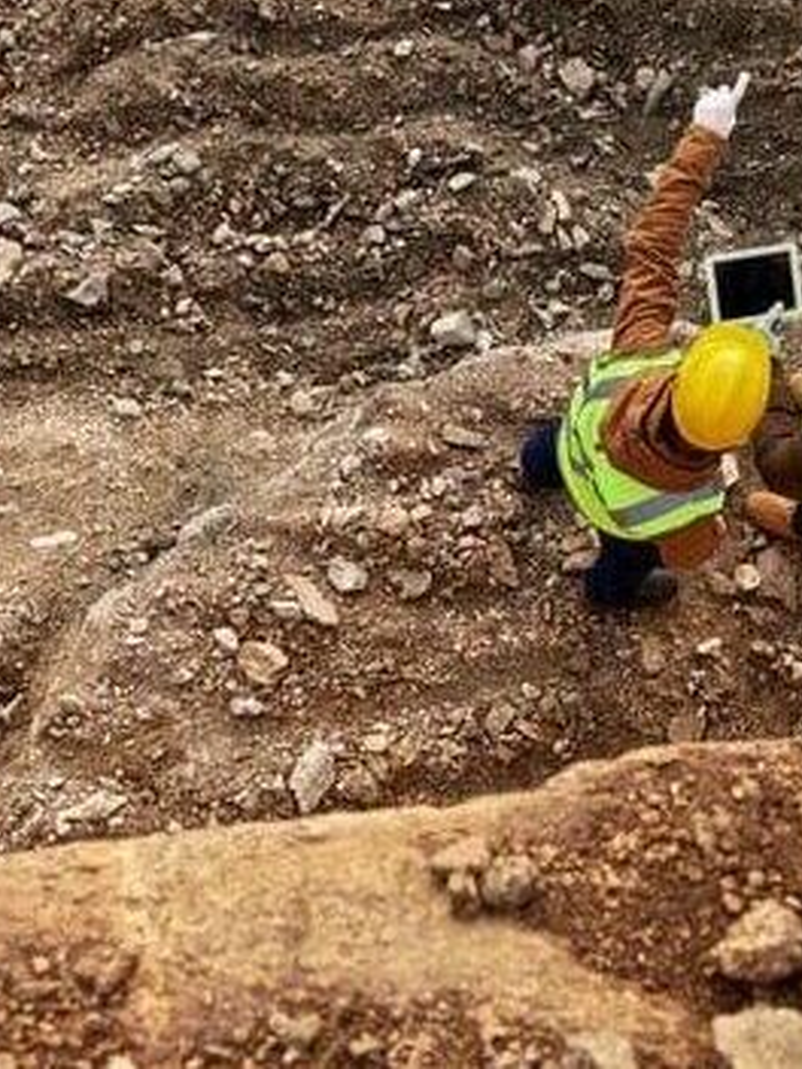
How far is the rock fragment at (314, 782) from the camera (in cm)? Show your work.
Opposite edges: (330, 745), (294, 806)
Actual size ≈ 16.6 cm
Apparent size = √((330 − 294)² + (806 − 745)²) = 71 px
Focal length ≈ 1920 px
Depth = focal length × actual size / apparent size = 1920 × 16.6 / 71 = 448.9 cm
